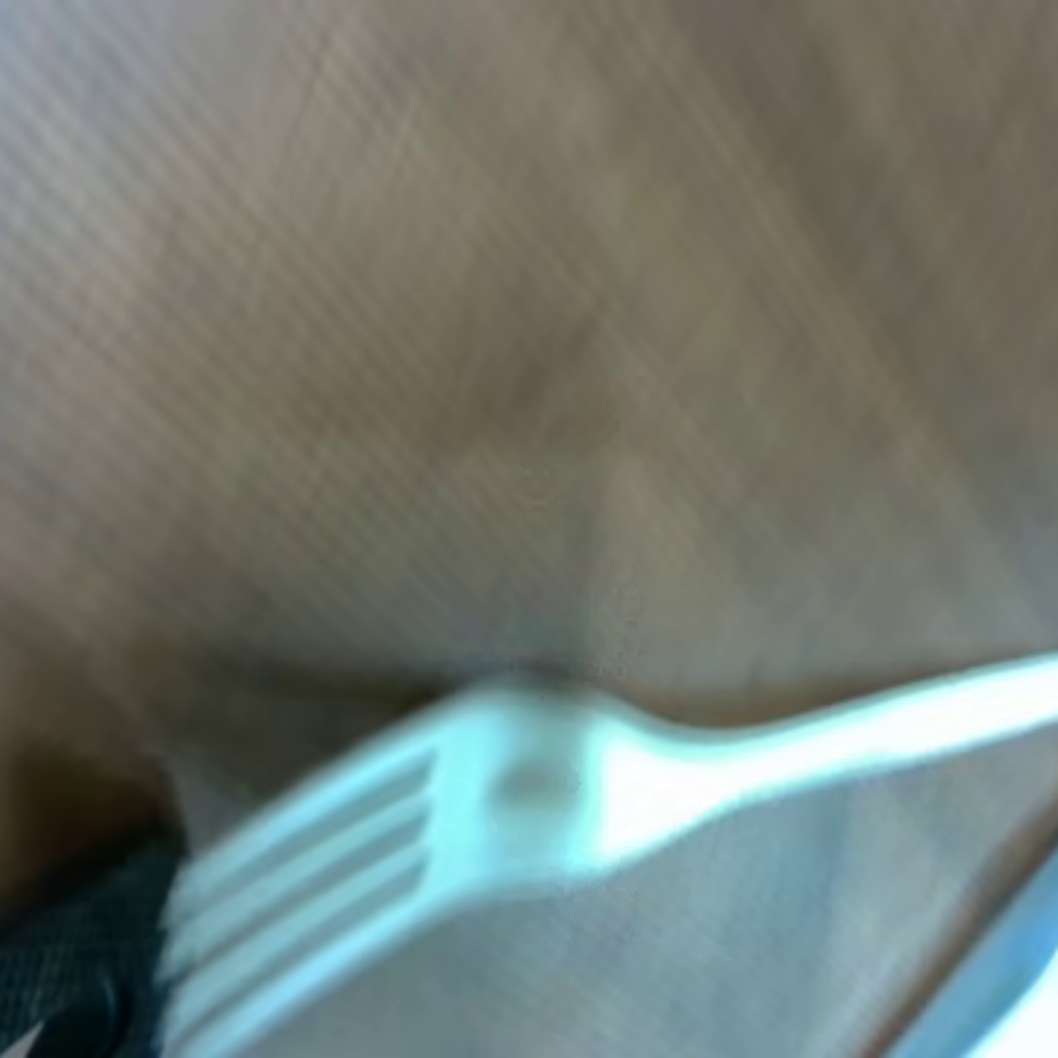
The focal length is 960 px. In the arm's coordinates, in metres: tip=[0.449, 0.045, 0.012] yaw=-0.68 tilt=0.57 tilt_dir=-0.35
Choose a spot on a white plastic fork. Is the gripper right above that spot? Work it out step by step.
White plastic fork: pixel (530, 783)
Where the gripper would land: (517, 747)
Error right in the picture ~ 0.002 m
Error up in the picture ~ -0.005 m
Picture right, in the arm's axes = (cos(yaw), sin(yaw)) = (cos(-0.68), sin(-0.68)) = (0.778, -0.629)
Picture up, in the arm's axes = (-sin(yaw), cos(yaw)) = (0.629, 0.778)
Move = error right * picture right + error up * picture up = 0.002 * (0.778, -0.629) + (-0.005) * (0.629, 0.778) = (-0.002, -0.005) m
Target = tip + move = (0.449, 0.045) + (-0.002, -0.005) = (0.447, 0.040) m
Length of the move = sqrt((-0.002)**2 + (-0.005)**2) = 0.005 m
Lined up (within 0.02 m)? 0.005 < 0.02, so yes
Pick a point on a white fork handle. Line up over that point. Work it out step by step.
White fork handle: pixel (933, 718)
Where the gripper would land: (517, 747)
Error right in the picture ~ 0.076 m
Error up in the picture ~ -0.016 m (measured parallel to the ground, though from here the point appears above the landing spot)
Picture right, in the arm's axes = (cos(yaw), sin(yaw)) = (cos(-0.68), sin(-0.68)) = (0.778, -0.629)
Picture up, in the arm's axes = (-sin(yaw), cos(yaw)) = (0.629, 0.778)
Move = error right * picture right + error up * picture up = 0.076 * (0.778, -0.629) + (-0.016) * (0.629, 0.778) = (0.049, -0.060) m
Target = tip + move = (0.449, 0.045) + (0.049, -0.060) = (0.498, -0.015) m
Length of the move = sqrt(0.049**2 + (-0.060)**2) = 0.077 m
Lined up already (within 0.02 m)? 0.077 >= 0.02, so no
